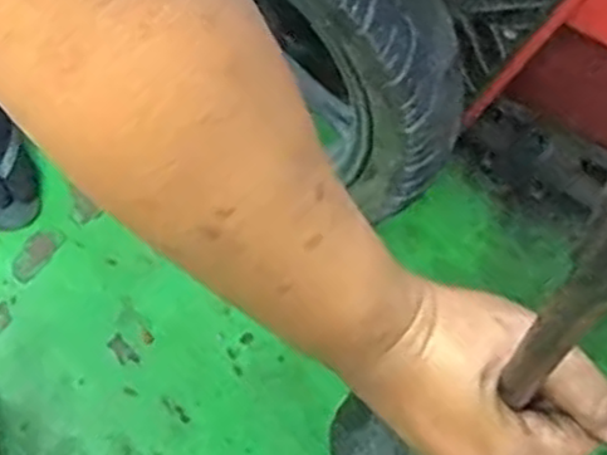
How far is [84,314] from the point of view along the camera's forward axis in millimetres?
909

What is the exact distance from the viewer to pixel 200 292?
37.69 inches

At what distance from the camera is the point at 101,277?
3.032 feet

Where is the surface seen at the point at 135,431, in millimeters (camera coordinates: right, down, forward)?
(-190, 222, 883)

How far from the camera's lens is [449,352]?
37.5cm

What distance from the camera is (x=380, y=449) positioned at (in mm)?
645

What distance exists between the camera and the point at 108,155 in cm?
23.5

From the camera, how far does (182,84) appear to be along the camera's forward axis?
0.750ft

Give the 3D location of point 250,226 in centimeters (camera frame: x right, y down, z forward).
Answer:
(-2.0, -0.1, 28.0)

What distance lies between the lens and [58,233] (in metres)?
0.92

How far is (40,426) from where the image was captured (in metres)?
0.86

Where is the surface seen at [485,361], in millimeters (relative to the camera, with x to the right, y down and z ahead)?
(72, 55, 372)
